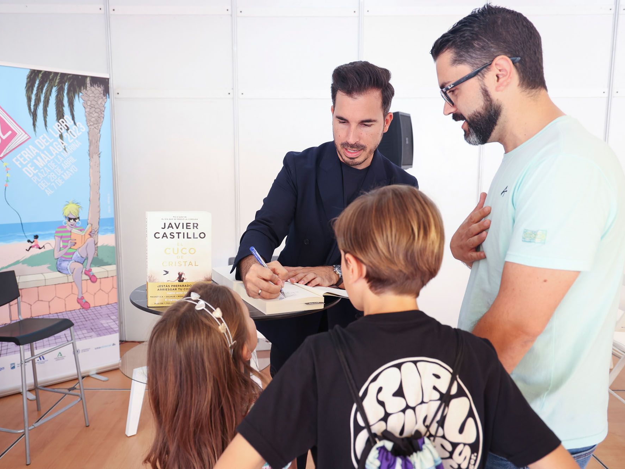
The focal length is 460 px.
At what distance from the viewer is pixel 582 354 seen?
0.99 meters

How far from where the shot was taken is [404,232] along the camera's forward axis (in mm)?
837

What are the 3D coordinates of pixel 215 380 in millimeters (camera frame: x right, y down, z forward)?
(-241, 360, 1129)

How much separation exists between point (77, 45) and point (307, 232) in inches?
137

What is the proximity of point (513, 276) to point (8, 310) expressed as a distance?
11.7ft

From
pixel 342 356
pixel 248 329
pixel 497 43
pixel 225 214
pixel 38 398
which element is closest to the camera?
pixel 342 356

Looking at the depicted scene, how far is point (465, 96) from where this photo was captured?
1131 mm

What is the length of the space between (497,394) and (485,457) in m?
0.12

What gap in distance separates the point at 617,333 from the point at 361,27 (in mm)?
3209

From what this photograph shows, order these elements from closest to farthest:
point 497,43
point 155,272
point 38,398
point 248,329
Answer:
point 497,43 → point 248,329 → point 155,272 → point 38,398

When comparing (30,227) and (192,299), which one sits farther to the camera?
(30,227)

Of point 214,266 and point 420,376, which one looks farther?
point 214,266

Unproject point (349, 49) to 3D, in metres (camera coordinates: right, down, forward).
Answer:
(0.34, -1.70, 4.23)

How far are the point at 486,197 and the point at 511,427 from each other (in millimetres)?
590

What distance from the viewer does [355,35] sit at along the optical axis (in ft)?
13.9

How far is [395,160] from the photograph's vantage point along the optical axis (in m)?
3.35

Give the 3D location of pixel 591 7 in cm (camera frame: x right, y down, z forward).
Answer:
(251, -205, 422)

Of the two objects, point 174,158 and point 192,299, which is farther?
point 174,158

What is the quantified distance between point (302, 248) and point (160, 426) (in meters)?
0.93

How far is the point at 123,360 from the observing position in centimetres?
243

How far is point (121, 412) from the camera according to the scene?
3112mm

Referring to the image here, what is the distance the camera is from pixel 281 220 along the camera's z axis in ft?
6.07

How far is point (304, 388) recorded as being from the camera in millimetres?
797
